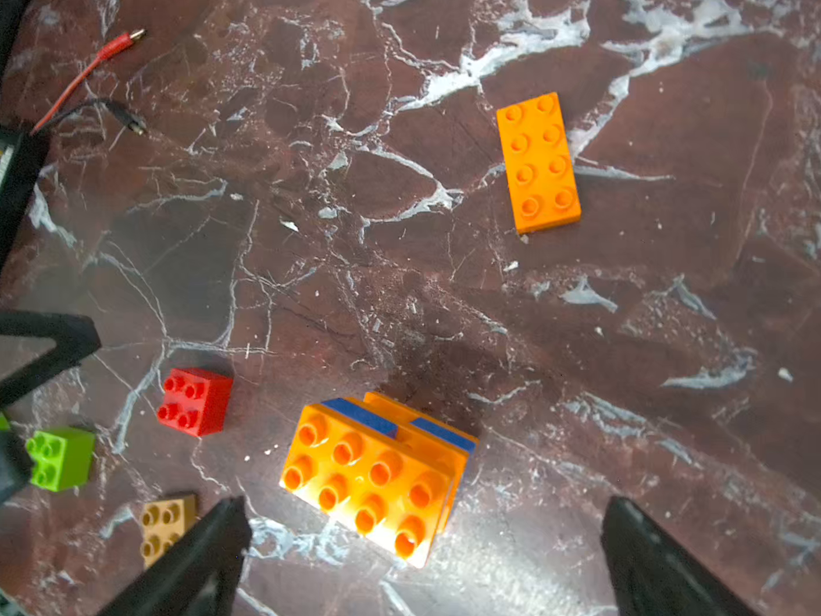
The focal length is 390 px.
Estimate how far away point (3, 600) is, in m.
0.294
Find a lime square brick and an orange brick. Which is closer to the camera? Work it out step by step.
Lime square brick: at (60, 448), depth: about 26.1 cm
Orange brick: at (529, 123), depth: about 20.6 cm
Compare the depths: 20.6 < 26.1
Answer: orange brick
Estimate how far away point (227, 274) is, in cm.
26.4
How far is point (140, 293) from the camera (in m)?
0.284
